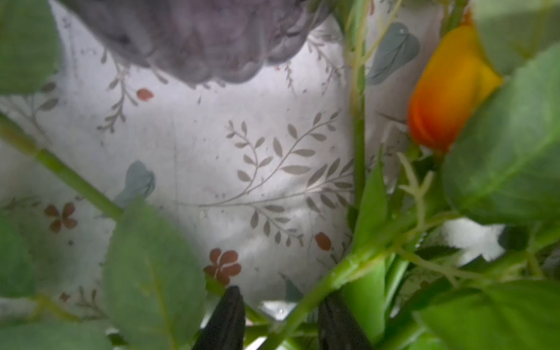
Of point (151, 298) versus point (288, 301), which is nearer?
point (151, 298)

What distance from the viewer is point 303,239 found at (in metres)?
0.12

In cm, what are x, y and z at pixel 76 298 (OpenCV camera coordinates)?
(-8.5, 4.8, 10.5)

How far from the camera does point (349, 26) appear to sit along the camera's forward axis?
9.5 centimetres

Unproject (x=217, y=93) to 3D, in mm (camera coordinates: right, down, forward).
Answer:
(-27, -33, 104)

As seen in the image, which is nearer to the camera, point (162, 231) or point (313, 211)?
point (162, 231)

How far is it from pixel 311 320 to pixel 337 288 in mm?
38

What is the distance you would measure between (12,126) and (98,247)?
5.1 cm

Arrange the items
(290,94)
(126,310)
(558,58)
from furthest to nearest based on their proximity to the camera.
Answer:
(290,94) > (126,310) > (558,58)

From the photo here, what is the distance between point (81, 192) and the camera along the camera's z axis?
0.10 m

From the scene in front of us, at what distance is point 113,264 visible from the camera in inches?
3.48

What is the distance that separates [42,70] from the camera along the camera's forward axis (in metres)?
0.09

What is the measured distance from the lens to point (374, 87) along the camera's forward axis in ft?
0.38

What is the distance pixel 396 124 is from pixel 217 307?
105mm

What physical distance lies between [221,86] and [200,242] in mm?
65

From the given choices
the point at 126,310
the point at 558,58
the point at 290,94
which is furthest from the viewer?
the point at 290,94

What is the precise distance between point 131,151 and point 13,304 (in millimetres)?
73

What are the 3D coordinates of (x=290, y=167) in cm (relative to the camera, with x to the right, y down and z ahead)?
(0.5, -0.3, 11.3)

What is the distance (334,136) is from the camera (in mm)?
114

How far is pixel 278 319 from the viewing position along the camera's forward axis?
0.12m

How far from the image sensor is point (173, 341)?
0.09 metres

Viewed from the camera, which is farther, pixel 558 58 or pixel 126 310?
pixel 126 310

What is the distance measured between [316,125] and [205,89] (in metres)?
0.05
